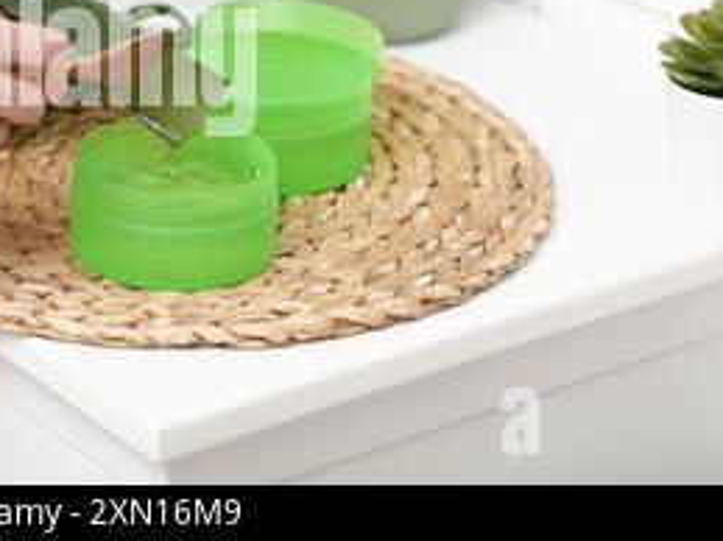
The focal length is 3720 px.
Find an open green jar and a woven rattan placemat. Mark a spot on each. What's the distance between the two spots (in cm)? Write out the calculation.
Open green jar: at (174, 210), depth: about 174.5 cm
Woven rattan placemat: at (322, 257), depth: about 178.7 cm
Difference in the image plane: about 7.6 cm
Depth difference = 178.7 - 174.5 = 4.2 cm
Total distance = sqrt(difference in the image plane^2 + depth difference^2) = sqrt(7.6^2 + 4.2^2) = 8.7 cm
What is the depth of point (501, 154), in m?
1.86
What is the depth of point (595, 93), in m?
1.95
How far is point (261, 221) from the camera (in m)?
1.76
